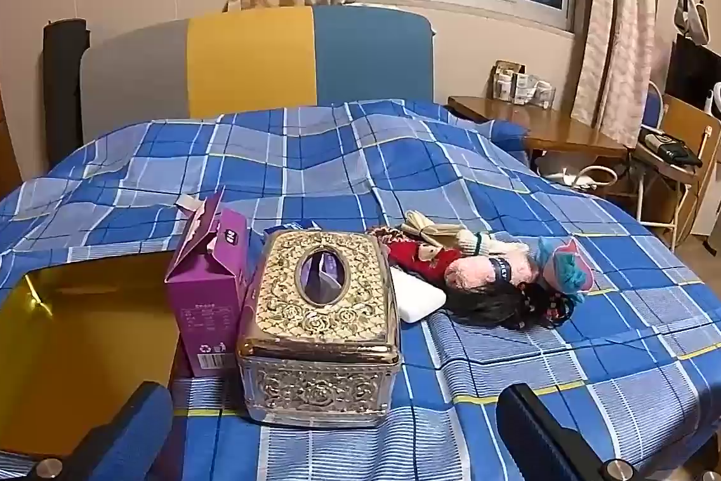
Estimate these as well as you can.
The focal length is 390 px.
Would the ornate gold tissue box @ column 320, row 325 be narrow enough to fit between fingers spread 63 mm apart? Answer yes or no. No.
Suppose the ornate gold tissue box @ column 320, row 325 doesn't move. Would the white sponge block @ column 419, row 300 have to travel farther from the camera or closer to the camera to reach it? Closer.
